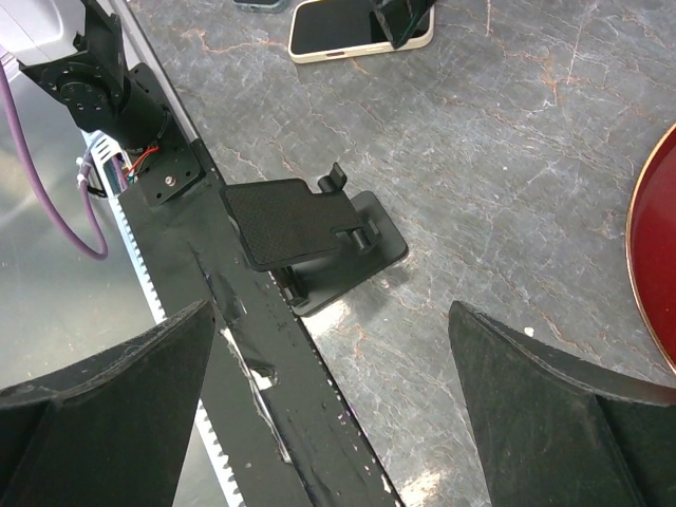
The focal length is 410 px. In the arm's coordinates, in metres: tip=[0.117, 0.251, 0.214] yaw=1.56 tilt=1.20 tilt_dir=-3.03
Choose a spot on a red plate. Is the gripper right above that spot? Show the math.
Red plate: pixel (651, 221)
Where the gripper would land: (408, 353)
Gap right in the picture ≈ 0.184 m
Gap up in the picture ≈ 0.087 m
Picture right, in the arm's axes = (cos(yaw), sin(yaw)) = (cos(1.56), sin(1.56)) = (0.011, 1.000)
Picture up, in the arm's axes = (-sin(yaw), cos(yaw)) = (-1.000, 0.011)
Move = gap right · picture right + gap up · picture up = 0.184 · (0.011, 1.000) + 0.087 · (-1.000, 0.011) = (-0.085, 0.185) m
New position = tip + move = (0.117, 0.251) + (-0.085, 0.185) = (0.032, 0.436) m
Length of the move = √((-0.085)² + 0.185²) = 0.204 m
Lined up (within 0.02 m)? 0.204 ≥ 0.02, so no
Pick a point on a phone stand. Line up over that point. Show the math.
Phone stand: pixel (322, 242)
Where the gripper would land: (408, 353)
Gap right in the picture ≈ -0.039 m
Gap up in the picture ≈ 0.068 m
Picture right, in the arm's axes = (cos(yaw), sin(yaw)) = (cos(1.56), sin(1.56)) = (0.011, 1.000)
Picture up, in the arm's axes = (-sin(yaw), cos(yaw)) = (-1.000, 0.011)
Move = gap right · picture right + gap up · picture up = -0.039 · (0.011, 1.000) + 0.068 · (-1.000, 0.011) = (-0.068, -0.038) m
New position = tip + move = (0.117, 0.251) + (-0.068, -0.038) = (0.049, 0.213) m
Length of the move = √((-0.068)² + (-0.038)²) = 0.078 m
Lined up before the move (within 0.02 m)? 0.078 ≥ 0.02, so no
